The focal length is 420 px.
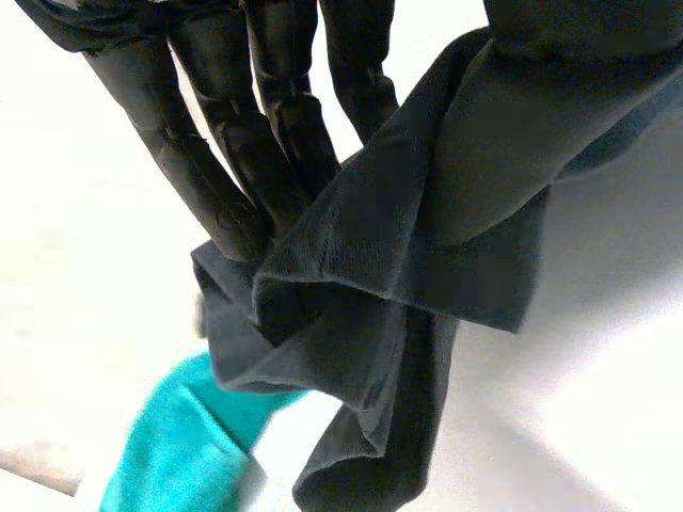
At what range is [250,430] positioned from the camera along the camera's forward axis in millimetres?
380

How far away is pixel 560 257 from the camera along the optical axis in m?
0.279

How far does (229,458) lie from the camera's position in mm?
358

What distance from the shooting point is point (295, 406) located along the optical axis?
384 mm

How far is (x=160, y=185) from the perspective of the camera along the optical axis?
1.805 feet

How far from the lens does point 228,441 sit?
0.361 metres

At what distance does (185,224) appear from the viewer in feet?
1.854

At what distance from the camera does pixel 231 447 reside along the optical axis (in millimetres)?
360
